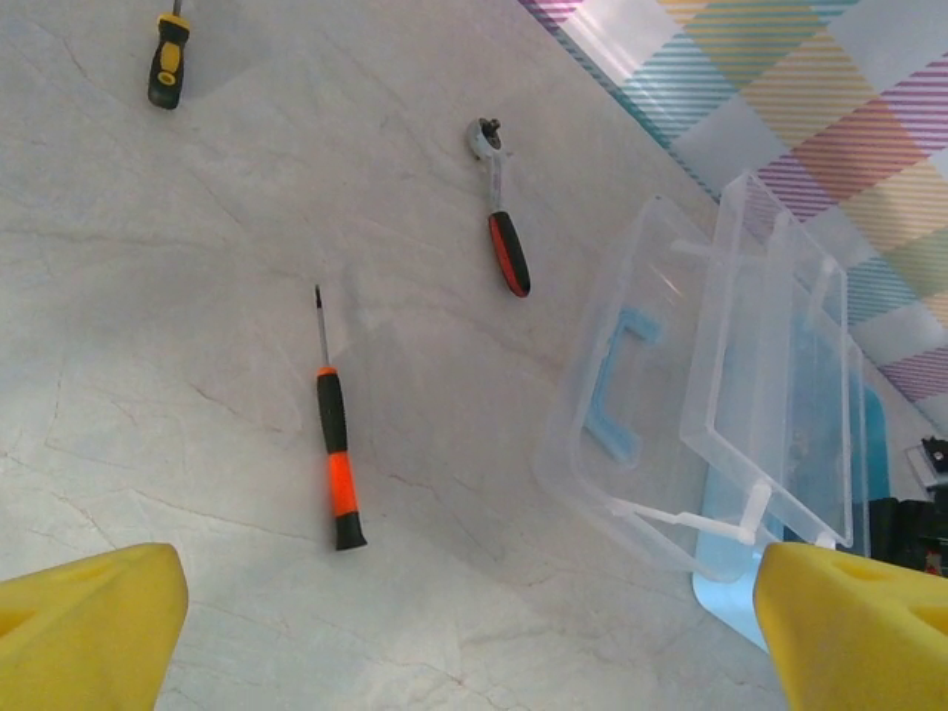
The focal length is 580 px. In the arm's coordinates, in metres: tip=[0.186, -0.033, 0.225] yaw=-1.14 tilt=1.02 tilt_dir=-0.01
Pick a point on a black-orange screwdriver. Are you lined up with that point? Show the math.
Black-orange screwdriver: pixel (338, 459)
Where the gripper would land, going straight down: (192, 605)
Offset right in the picture ≈ 0.057 m
Offset up in the picture ≈ 0.071 m
Picture right, in the arm's axes = (cos(yaw), sin(yaw)) = (cos(-1.14), sin(-1.14)) = (0.418, -0.909)
Picture up, in the arm's axes = (-sin(yaw), cos(yaw)) = (0.909, 0.418)
Move = offset right · picture right + offset up · picture up = 0.057 · (0.418, -0.909) + 0.071 · (0.909, 0.418) = (0.088, -0.022) m
Goal = tip + move = (0.186, -0.033) + (0.088, -0.022) = (0.274, -0.055) m
Length of the move = √(0.088² + (-0.022)²) = 0.091 m
Lined up (within 0.02 m)? 0.091 ≥ 0.02, so no
